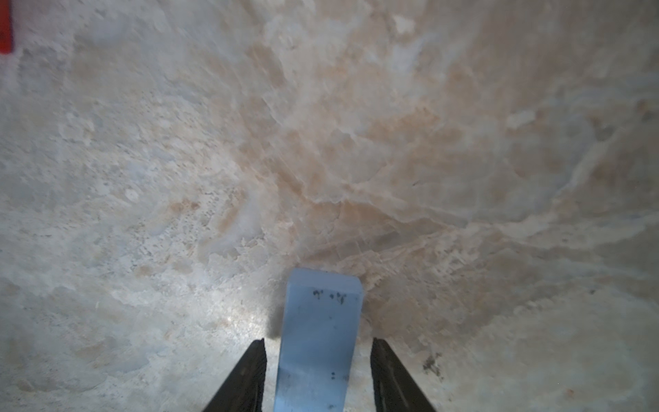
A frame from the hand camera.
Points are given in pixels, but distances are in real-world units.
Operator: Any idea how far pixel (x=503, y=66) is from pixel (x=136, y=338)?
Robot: ~188 mm
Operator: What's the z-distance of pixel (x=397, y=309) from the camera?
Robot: ~102 mm
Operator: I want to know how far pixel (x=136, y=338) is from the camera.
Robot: ~110 mm
